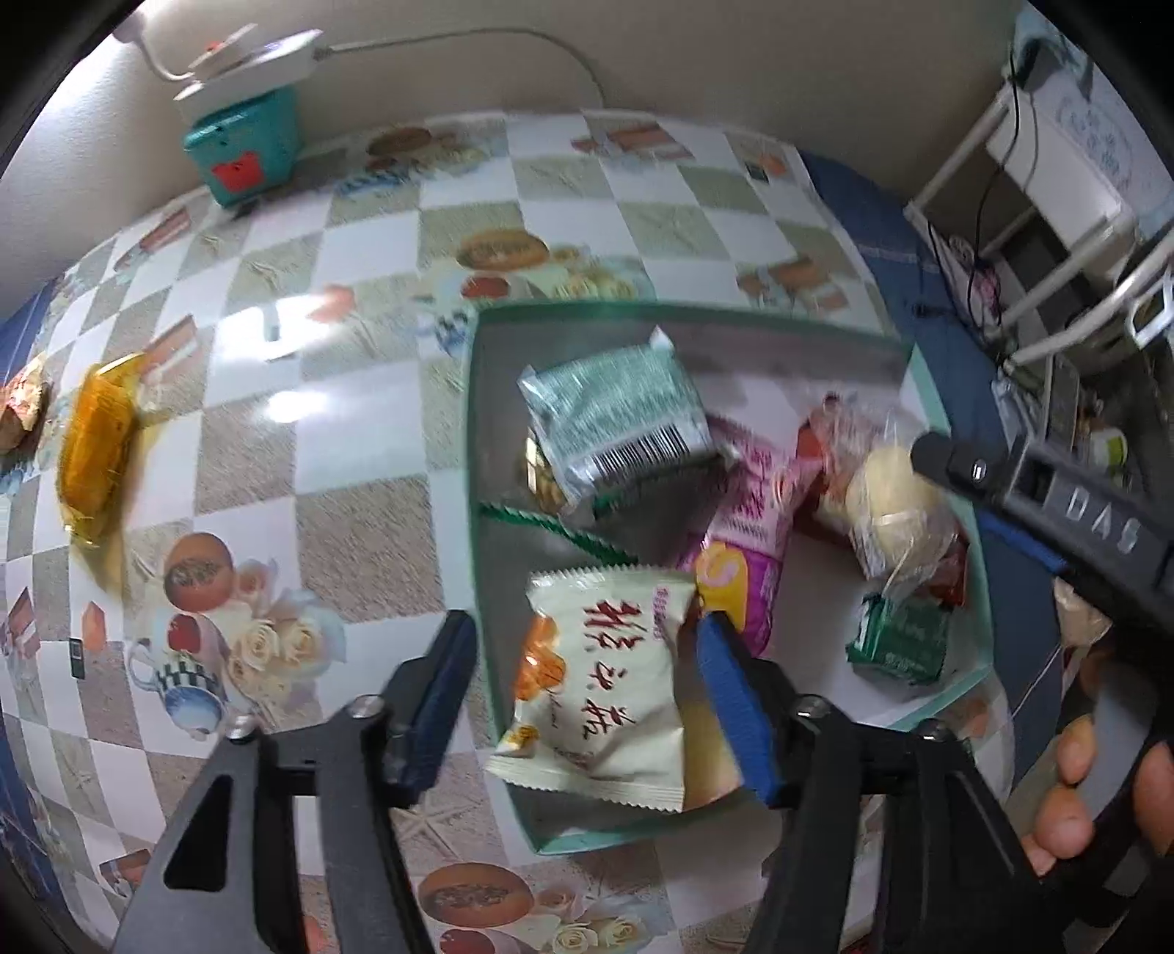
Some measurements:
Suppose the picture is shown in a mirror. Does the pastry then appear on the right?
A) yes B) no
B
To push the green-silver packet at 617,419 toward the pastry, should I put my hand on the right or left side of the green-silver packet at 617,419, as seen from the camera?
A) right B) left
B
